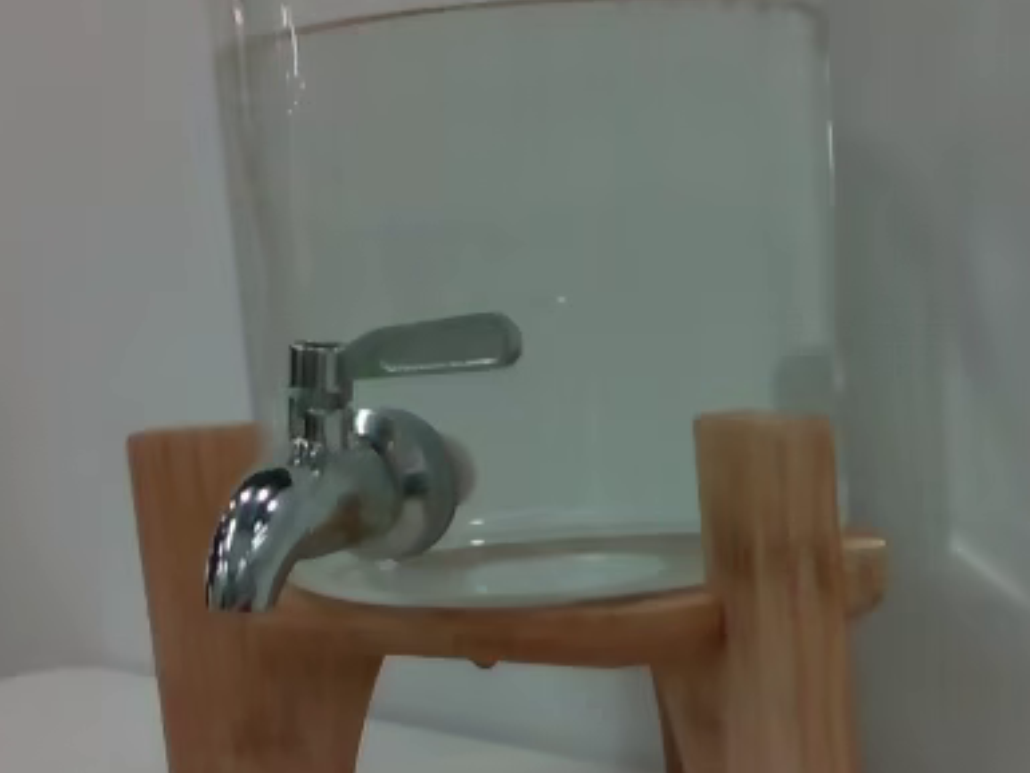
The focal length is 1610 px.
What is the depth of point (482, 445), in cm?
36.6
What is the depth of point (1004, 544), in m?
0.49
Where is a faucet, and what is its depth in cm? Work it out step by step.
Location: (362, 480)
Edges: (289, 433), (455, 502)
Apparent span = sqrt((455 - 289)^2 + (502 - 433)^2) = 180 px
Actual span: about 4.1 cm
Depth = focal length * actual span / apparent span = 1610 * 4.1 / 180 = 36.7 cm
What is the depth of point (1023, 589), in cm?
49.0
